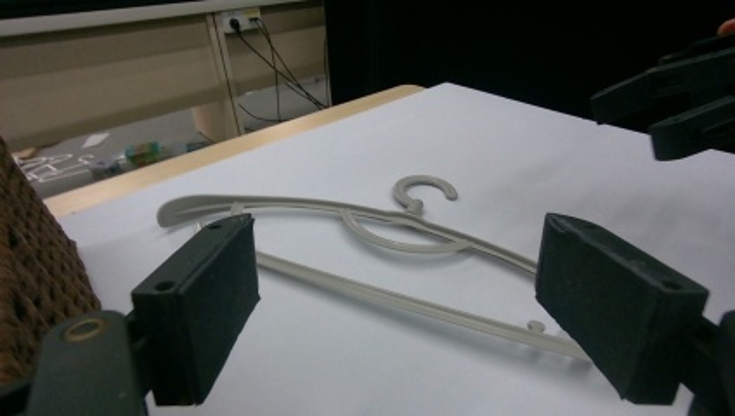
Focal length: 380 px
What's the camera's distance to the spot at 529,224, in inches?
Approx. 13.9 in
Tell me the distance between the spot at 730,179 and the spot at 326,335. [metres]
Approx. 0.470 m
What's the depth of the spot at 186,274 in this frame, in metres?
Approx. 0.069 m
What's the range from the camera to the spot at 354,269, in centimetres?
Approx. 30.6 cm
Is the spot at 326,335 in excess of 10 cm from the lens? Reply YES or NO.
YES
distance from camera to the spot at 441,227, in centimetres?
Approx. 33.8 cm
